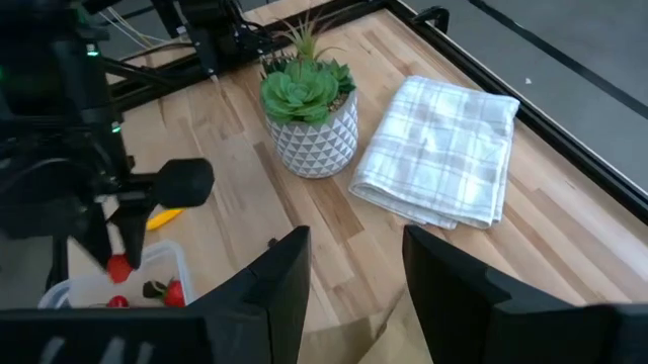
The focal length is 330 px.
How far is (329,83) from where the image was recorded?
0.410 metres

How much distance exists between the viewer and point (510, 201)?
1.523 feet

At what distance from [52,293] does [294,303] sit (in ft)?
1.493

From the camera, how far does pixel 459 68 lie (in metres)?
0.618

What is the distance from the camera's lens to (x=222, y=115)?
61.3 cm

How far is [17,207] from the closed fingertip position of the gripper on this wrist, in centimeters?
23.7

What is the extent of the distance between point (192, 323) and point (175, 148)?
0.608 metres

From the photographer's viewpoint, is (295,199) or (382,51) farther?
(382,51)

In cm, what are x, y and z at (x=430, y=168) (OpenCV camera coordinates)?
(14.5, -2.0, 47.9)

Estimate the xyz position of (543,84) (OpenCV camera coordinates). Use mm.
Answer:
(1113, -514, 1713)

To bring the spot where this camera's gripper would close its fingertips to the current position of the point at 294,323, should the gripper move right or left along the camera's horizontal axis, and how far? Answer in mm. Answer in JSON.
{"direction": "left", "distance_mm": 19}

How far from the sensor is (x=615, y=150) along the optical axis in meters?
1.466

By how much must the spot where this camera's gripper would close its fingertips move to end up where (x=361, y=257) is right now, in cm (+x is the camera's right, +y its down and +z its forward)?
(3.1, 8.2, 33.3)

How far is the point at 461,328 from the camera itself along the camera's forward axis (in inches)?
2.73

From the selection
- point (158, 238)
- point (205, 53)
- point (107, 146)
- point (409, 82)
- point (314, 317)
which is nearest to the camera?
point (107, 146)

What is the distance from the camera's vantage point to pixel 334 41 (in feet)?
2.303

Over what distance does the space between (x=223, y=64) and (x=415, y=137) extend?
0.422 metres

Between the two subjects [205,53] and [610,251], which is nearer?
[610,251]

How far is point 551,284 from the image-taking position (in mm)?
401

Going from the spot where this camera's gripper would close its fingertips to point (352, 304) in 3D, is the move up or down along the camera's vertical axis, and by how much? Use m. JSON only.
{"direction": "down", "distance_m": 0.134}

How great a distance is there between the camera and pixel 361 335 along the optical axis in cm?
38.9

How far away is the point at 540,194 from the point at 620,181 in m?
0.104

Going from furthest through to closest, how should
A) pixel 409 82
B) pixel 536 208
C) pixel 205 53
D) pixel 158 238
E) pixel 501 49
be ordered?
pixel 501 49
pixel 205 53
pixel 409 82
pixel 158 238
pixel 536 208

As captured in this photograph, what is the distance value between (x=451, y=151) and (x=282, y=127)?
251mm

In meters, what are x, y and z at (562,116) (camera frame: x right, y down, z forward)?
(1.125, -0.319, 1.588)

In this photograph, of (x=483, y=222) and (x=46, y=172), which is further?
(x=483, y=222)

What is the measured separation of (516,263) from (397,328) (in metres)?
0.176
